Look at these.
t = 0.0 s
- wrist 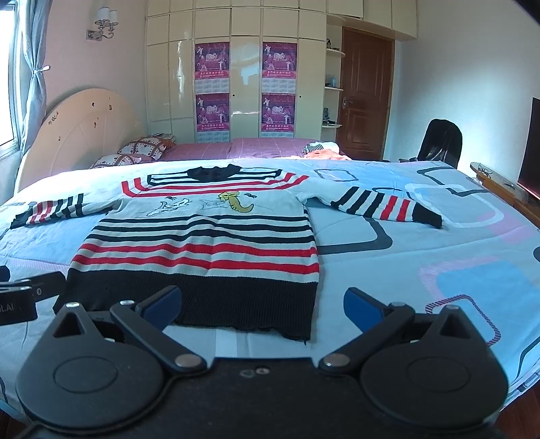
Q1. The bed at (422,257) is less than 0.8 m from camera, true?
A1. yes

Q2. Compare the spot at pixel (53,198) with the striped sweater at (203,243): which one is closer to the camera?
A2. the striped sweater at (203,243)

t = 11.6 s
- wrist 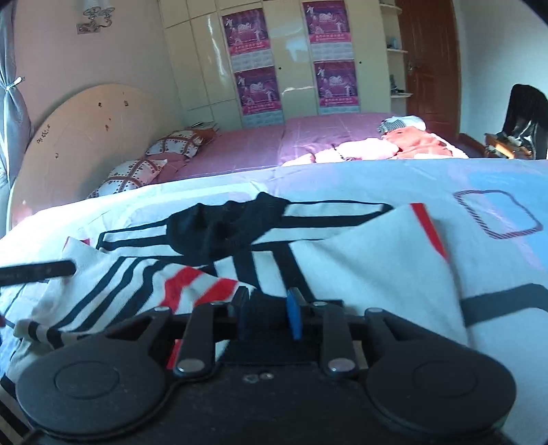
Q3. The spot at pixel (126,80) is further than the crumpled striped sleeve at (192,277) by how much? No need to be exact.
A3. approximately 1.25 m

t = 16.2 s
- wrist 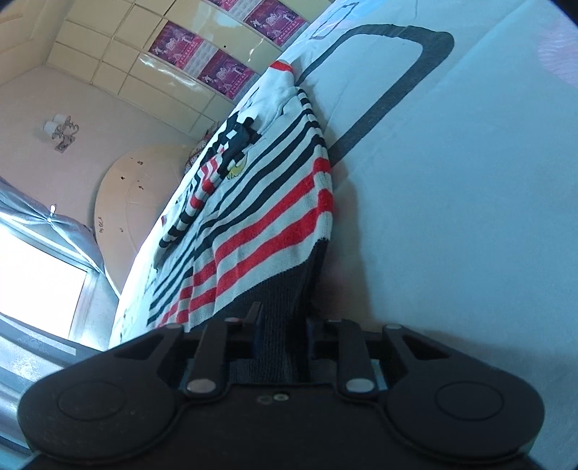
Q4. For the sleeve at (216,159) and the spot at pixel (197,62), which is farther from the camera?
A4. the spot at pixel (197,62)

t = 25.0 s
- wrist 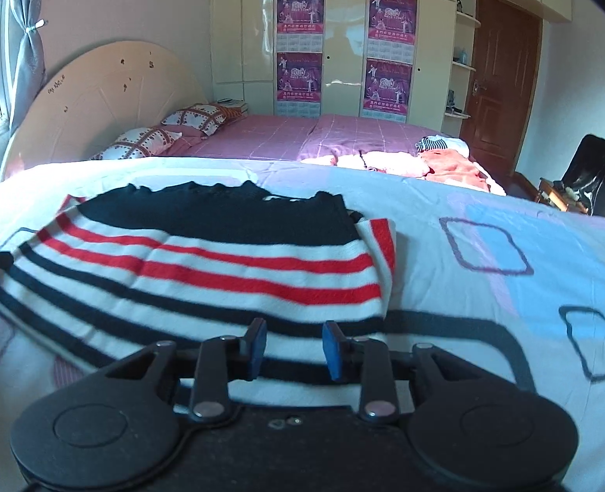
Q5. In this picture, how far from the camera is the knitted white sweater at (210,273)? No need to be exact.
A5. approximately 0.24 m

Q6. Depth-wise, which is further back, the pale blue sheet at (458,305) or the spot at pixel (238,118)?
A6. the spot at pixel (238,118)

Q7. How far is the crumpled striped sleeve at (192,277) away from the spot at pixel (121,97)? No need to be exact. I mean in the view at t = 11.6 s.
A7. approximately 1.77 m

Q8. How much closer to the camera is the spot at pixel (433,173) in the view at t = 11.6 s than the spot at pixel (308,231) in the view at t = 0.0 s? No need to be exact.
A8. 0.11 m

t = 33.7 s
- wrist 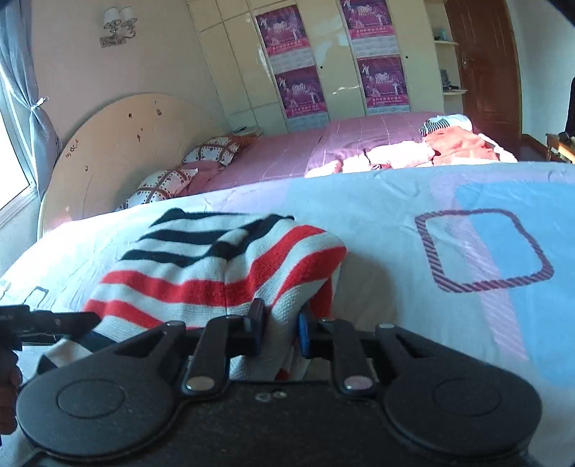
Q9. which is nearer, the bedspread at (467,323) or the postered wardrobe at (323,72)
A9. the bedspread

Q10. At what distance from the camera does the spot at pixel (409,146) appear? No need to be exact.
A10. approximately 0.95 m

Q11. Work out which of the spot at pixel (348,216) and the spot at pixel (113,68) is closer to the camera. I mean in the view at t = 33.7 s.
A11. the spot at pixel (348,216)

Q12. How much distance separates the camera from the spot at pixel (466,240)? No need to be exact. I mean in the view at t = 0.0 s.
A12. approximately 0.43 m

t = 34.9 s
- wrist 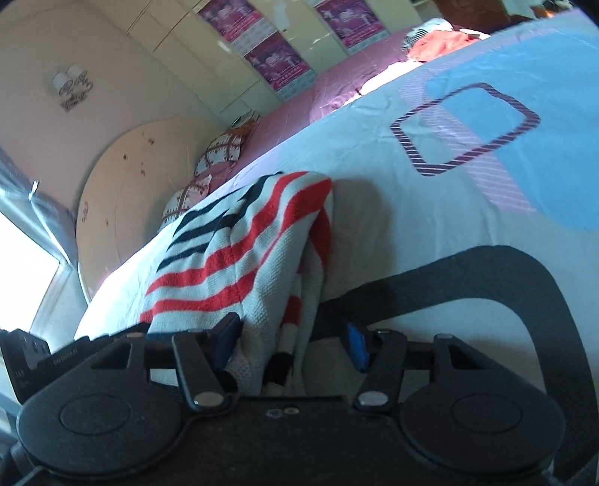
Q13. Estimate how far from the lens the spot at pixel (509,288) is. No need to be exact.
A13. approximately 0.09 m

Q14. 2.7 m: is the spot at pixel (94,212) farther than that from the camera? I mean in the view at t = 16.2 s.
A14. no

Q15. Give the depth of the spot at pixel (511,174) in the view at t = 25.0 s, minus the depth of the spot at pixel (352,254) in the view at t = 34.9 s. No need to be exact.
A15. 2.60 m

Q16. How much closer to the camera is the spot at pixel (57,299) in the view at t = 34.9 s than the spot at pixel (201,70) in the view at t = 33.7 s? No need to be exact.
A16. 1.03 m

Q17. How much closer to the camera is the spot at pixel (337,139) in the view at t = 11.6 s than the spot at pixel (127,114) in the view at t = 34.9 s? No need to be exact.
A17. 0.36 m

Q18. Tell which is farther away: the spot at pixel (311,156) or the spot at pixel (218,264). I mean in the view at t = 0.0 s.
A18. the spot at pixel (311,156)

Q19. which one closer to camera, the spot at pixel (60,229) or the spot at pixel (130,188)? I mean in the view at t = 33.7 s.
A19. the spot at pixel (60,229)

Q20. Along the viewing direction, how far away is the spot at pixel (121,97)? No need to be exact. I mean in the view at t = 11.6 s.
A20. approximately 1.36 m

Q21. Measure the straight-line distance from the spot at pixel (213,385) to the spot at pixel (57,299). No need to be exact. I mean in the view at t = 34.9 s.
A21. approximately 1.52 m

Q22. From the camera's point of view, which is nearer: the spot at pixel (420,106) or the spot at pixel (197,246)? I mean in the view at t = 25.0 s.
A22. the spot at pixel (197,246)

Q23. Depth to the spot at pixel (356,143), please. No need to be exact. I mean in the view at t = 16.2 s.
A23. approximately 0.20 m

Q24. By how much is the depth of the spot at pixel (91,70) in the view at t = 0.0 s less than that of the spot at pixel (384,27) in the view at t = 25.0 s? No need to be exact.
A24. 0.49 m

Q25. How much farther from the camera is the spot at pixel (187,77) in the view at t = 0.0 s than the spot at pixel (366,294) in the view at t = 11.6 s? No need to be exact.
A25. 2.20 m

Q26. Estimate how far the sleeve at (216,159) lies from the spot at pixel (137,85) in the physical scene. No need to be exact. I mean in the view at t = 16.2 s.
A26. approximately 2.68 m

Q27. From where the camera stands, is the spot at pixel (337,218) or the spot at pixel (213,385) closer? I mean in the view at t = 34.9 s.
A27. the spot at pixel (213,385)

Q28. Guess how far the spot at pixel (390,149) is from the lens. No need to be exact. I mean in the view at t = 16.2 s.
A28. approximately 0.16 m

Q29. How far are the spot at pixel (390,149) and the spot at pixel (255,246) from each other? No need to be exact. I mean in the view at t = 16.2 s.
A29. approximately 0.14 m

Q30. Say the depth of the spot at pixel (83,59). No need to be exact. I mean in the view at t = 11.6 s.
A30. approximately 1.01 m

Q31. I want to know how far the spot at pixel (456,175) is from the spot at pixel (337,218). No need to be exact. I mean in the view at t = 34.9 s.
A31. approximately 0.09 m

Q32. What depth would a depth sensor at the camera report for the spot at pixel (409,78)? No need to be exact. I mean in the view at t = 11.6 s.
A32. approximately 2.30 m

